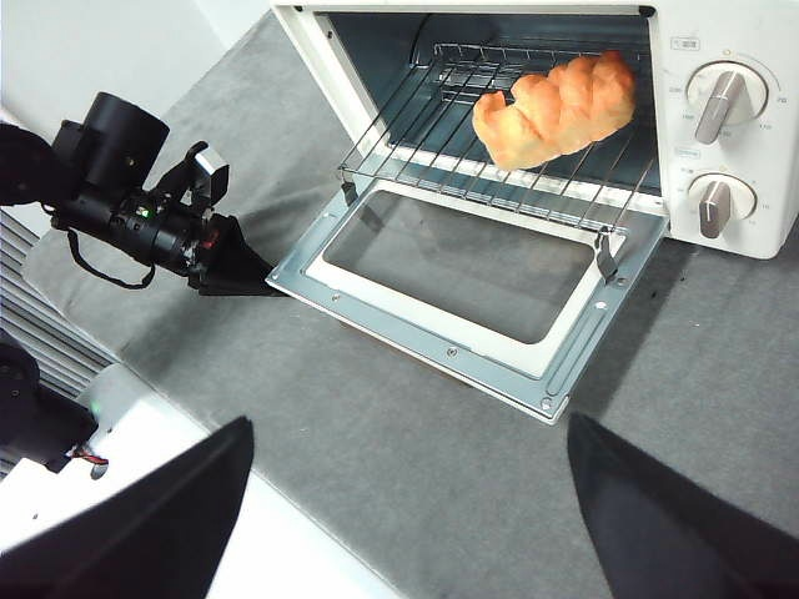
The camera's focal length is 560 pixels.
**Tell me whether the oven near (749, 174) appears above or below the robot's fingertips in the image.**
Above.

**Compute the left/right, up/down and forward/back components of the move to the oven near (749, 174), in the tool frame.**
Right: 0.183 meters / up: 0.024 meters / forward: 0.205 meters.

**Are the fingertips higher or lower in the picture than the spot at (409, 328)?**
Lower.

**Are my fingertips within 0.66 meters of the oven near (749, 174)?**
Yes.

